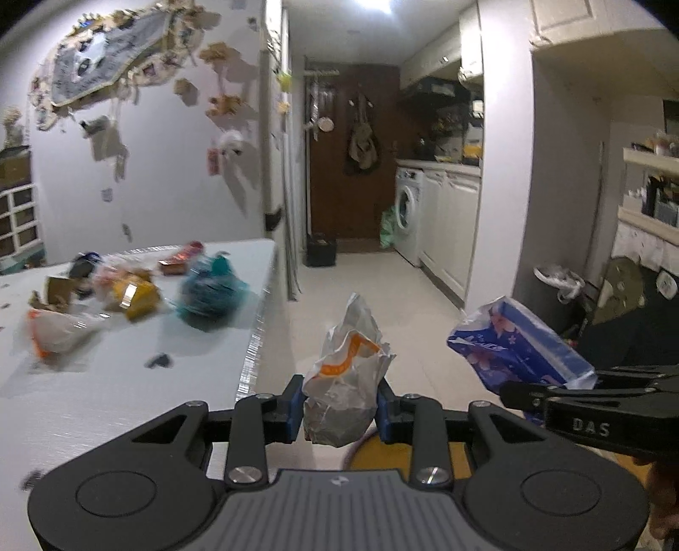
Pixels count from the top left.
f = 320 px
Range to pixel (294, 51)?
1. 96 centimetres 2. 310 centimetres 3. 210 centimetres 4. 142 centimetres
3
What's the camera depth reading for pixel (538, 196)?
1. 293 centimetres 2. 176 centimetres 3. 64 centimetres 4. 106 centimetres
4
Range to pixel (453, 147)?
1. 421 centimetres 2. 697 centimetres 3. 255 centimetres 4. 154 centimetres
3
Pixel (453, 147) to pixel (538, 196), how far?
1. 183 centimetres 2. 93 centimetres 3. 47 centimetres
1
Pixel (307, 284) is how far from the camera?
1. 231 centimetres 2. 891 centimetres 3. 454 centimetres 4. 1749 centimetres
1
